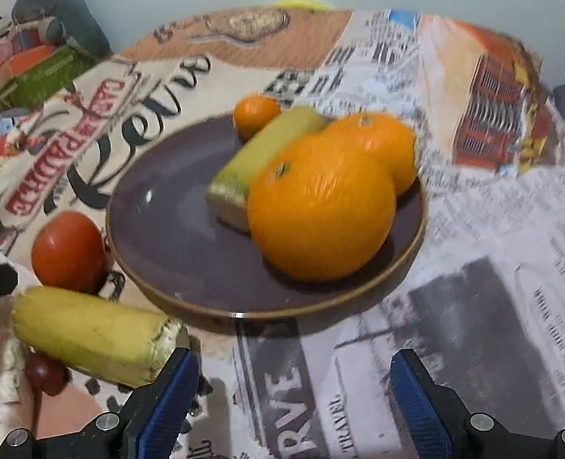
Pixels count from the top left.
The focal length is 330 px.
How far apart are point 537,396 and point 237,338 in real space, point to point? 14.5 cm
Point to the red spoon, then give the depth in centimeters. Not in the image
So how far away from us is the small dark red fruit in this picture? 12.5 cm
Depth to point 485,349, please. 12.7 cm
